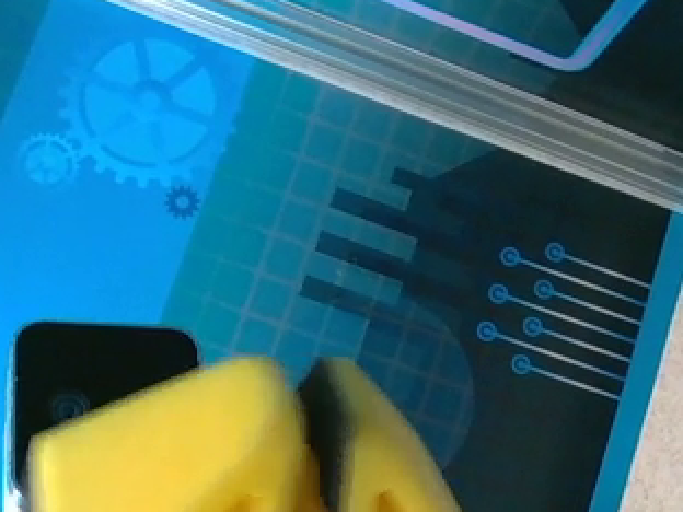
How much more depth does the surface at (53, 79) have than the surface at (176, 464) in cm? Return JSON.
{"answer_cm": 69.2}
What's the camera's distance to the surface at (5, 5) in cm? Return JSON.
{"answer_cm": 79.8}
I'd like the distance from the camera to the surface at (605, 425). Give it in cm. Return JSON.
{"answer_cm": 76.8}
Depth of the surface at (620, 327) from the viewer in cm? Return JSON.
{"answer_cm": 79.1}
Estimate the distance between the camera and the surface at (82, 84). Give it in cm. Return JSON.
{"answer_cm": 78.7}
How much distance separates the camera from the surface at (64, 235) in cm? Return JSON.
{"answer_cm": 75.4}
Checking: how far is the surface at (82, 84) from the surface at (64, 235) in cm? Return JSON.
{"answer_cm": 13.9}
